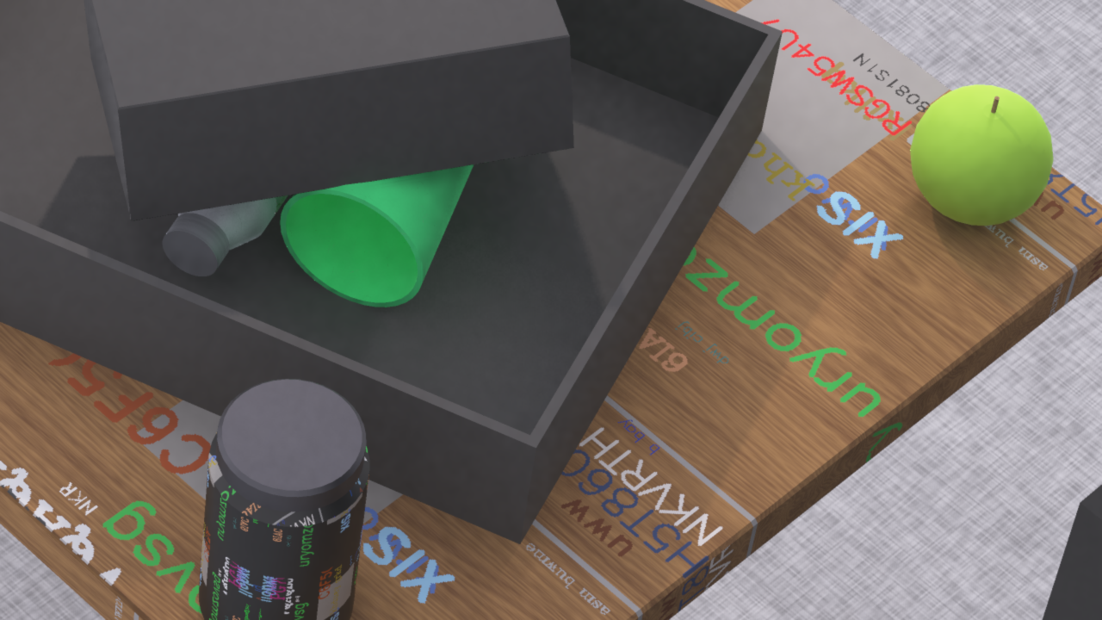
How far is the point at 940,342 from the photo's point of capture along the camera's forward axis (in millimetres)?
2246

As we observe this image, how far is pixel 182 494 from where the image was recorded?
213.8cm

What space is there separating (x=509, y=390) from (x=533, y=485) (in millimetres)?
93

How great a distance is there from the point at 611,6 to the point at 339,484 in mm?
403

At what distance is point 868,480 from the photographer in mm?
3195

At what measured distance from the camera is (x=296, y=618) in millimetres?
2052

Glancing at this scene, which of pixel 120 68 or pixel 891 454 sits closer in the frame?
pixel 120 68

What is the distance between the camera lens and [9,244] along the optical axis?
2.15 m

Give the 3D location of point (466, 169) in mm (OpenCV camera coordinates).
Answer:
(-42, -69, 2222)

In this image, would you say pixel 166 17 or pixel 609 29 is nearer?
pixel 166 17

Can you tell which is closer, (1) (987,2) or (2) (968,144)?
(2) (968,144)

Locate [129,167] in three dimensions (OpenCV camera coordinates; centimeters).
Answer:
(-19.9, -6.7, 213.3)

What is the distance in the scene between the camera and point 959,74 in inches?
135.98

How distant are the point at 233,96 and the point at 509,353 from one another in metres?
0.20

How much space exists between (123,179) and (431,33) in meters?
0.16

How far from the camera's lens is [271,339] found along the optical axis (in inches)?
83.09

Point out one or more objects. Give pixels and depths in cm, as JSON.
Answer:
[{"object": "jar", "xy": [284, 505], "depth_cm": 199.0}]

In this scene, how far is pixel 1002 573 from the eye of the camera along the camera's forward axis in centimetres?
315.6
